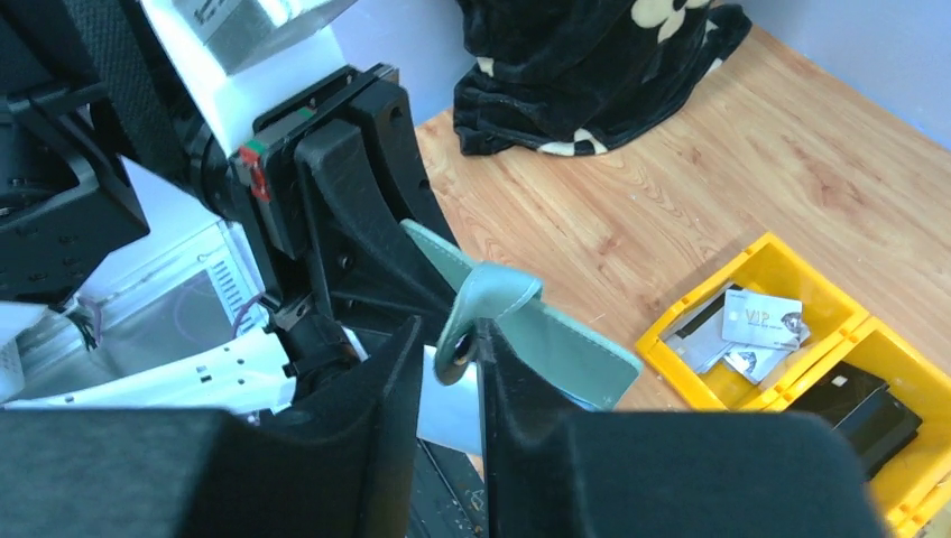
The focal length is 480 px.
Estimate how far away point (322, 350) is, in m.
0.445
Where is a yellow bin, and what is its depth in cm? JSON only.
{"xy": [767, 269], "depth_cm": 52.3}
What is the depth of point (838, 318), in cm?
47.8
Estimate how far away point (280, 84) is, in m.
0.161
